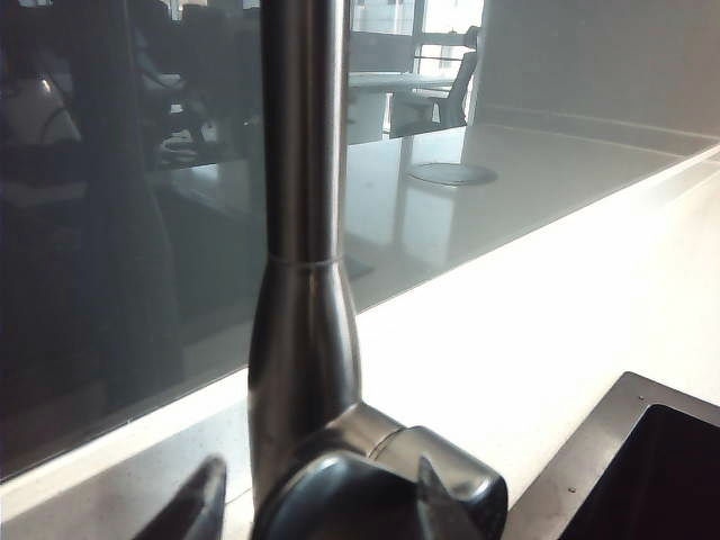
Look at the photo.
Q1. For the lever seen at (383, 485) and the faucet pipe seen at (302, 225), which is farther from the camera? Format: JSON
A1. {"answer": "faucet pipe"}

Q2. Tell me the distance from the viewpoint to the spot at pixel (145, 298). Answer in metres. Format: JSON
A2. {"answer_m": 0.209}

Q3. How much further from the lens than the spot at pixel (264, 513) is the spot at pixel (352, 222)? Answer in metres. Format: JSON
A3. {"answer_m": 0.207}

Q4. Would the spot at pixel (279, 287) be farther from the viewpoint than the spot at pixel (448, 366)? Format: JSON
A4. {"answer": false}

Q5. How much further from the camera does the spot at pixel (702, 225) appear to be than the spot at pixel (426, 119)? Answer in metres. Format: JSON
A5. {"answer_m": 0.381}

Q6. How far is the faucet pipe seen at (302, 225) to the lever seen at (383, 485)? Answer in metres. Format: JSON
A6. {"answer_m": 0.081}

